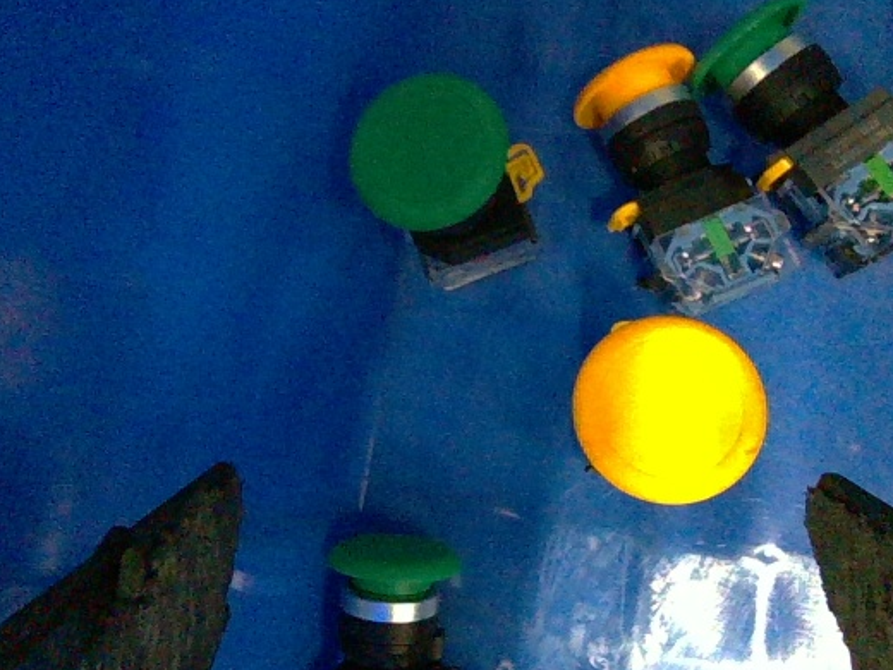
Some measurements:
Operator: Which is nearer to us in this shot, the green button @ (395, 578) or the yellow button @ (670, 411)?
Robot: the yellow button
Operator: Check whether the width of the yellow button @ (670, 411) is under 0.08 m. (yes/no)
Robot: yes
